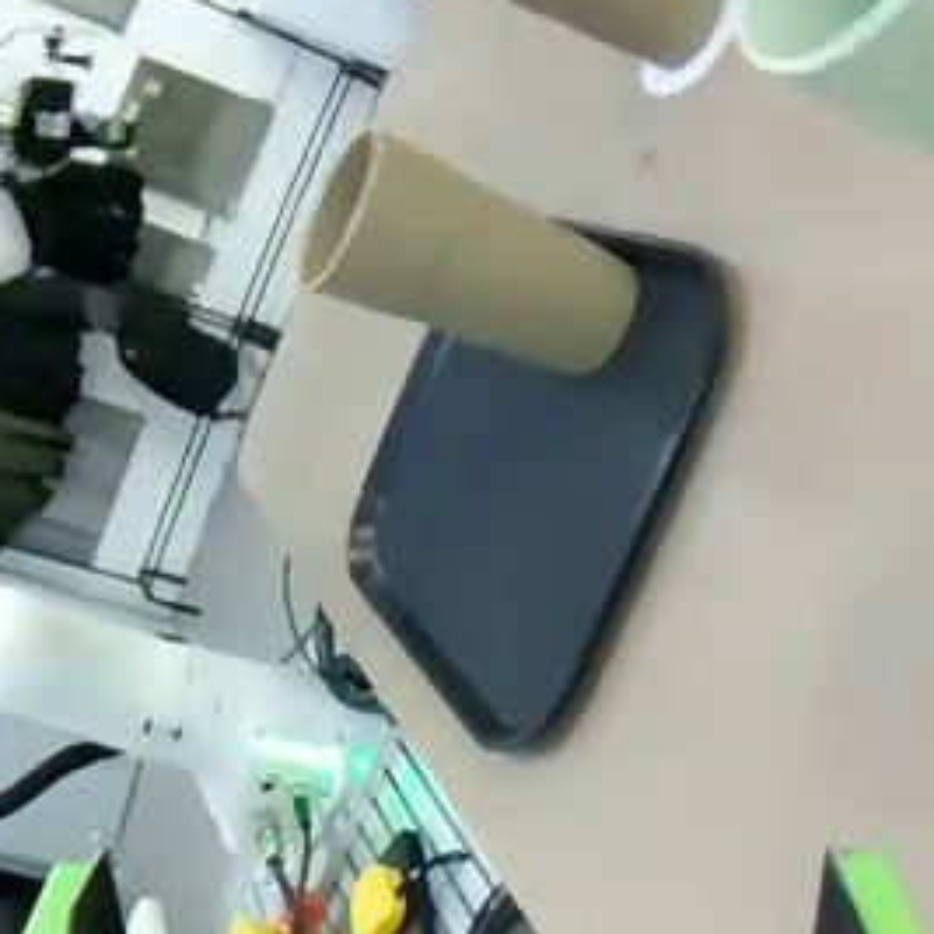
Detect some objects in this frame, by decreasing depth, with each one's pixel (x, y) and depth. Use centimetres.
1. dark hanging clothes: [85, 222]; 392.9 cm
2. black tray: [508, 512]; 69.5 cm
3. brown paper cup: [400, 232]; 57.3 cm

